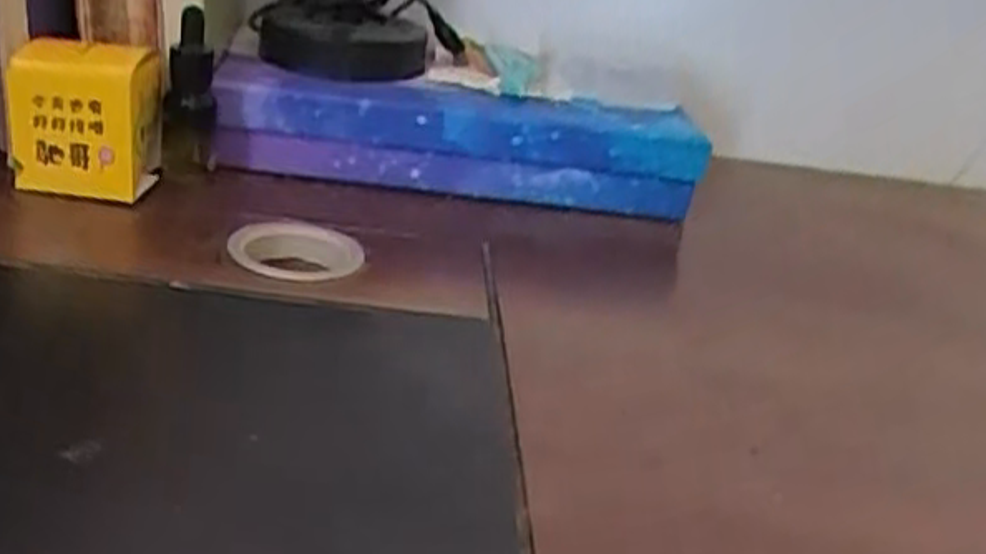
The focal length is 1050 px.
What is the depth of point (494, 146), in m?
0.516
